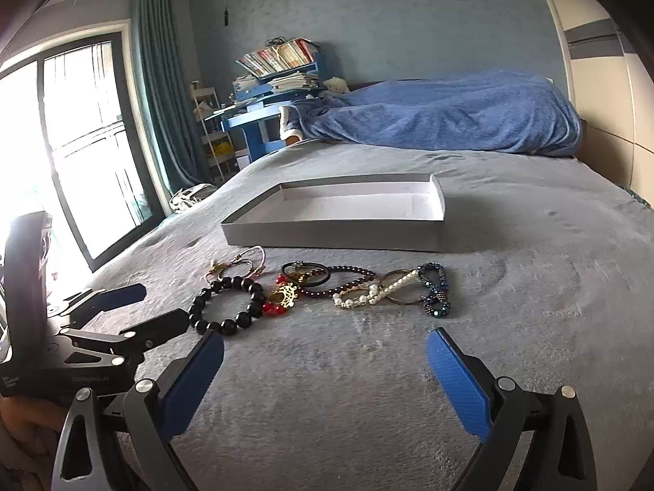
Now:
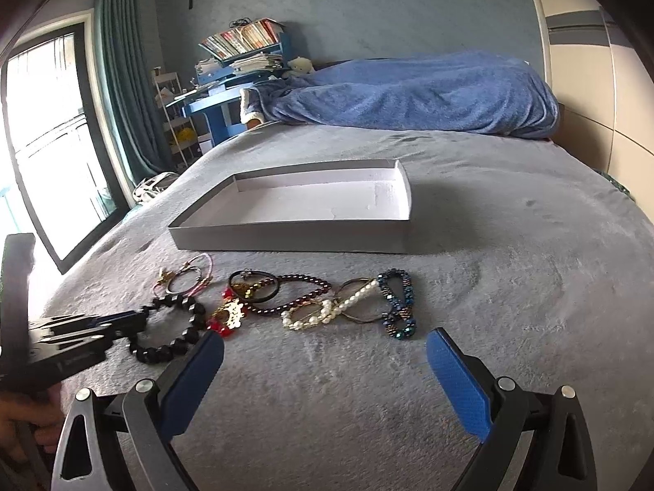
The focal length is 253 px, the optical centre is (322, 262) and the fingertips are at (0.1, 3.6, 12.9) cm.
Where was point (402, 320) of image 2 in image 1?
[438, 302]
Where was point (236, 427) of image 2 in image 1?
[288, 388]
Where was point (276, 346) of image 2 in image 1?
[327, 322]
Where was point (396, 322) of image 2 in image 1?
[433, 303]
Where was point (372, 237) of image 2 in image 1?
[410, 238]
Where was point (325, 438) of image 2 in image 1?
[372, 396]
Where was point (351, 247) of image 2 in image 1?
[392, 246]
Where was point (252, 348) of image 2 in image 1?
[304, 323]
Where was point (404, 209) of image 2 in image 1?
[438, 214]
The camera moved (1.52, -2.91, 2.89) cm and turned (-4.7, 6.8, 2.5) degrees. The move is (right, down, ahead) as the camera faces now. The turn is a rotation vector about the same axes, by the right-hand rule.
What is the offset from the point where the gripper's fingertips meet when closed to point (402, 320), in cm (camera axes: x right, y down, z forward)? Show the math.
Match in image 1: (438, 302)
Lens distortion: small
Corrected for the turn = (438, 302) rotated by (4.7, -6.8, -2.5) degrees = (404, 275)
Shift in y = 275 - 320 = -45 px
Pixels from centre = 275 - 262 = 13 px
Depth = (focal length × move down - pixels from centre × move ahead) / shift = (253 × (-2.91) - 13 × 2.89) / (-45) = (-736.23 - 37.57) / (-45) = -773.8 / (-45) = 17.2 cm
Right of the camera ≈ 5.7 cm
Down from the camera ≈ 4.2 cm
From the fingertips = (right, down, depth) - fingertips = (5.7, 4.2, 17.2) - (0.1, 3.6, 12.9) = (5.6, 0.6, 4.3) cm
Is that point where the fingertips would close? no
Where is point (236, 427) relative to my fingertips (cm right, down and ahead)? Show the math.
Match in image 1: (288, 388)
Lens distortion: too large to triangulate
Depth by eye ≈ 12.3 cm
Right of the camera ≈ -5.2 cm
Down from the camera ≈ 10.0 cm
From the fingertips = (right, down, depth) - fingertips = (-5.2, 10.0, 12.3) - (0.1, 3.6, 12.9) = (-5.3, 6.4, -0.6) cm
Is that point where the fingertips would close? no
